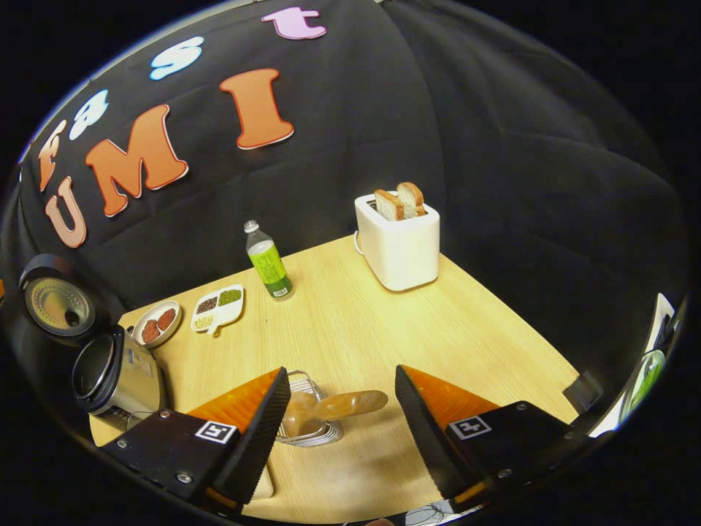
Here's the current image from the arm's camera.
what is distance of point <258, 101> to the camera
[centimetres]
47.1
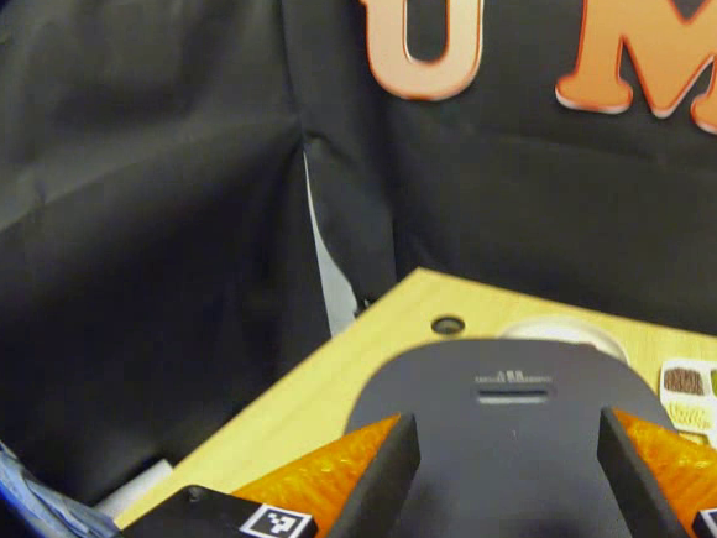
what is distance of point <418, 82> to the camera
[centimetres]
67.9
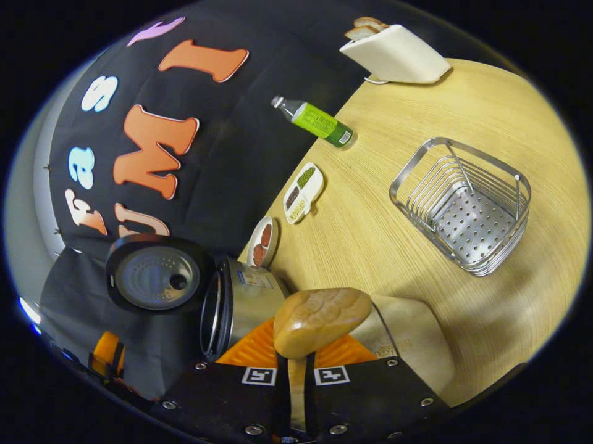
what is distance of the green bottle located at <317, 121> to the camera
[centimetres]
35.7
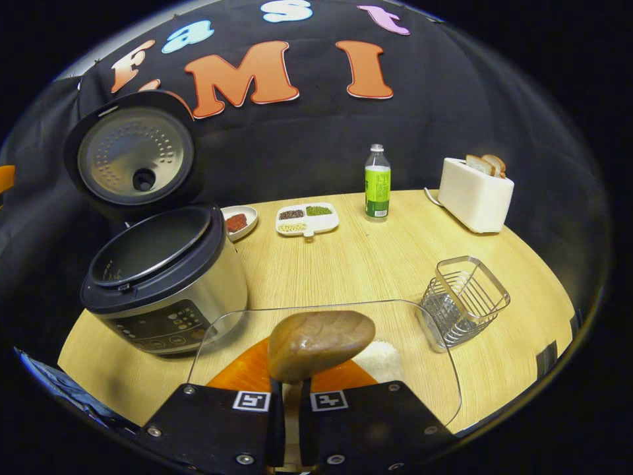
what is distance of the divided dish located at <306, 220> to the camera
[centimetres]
54.4
